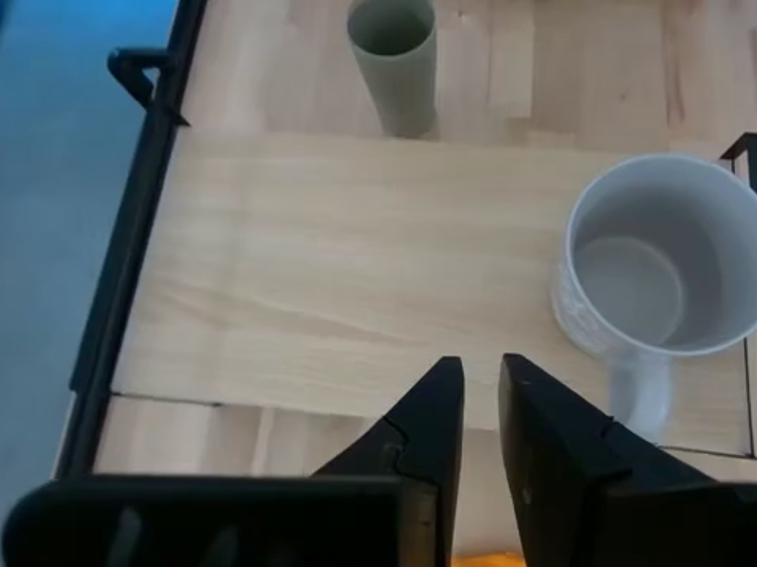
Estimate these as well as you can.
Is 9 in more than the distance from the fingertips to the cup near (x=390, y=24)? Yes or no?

no

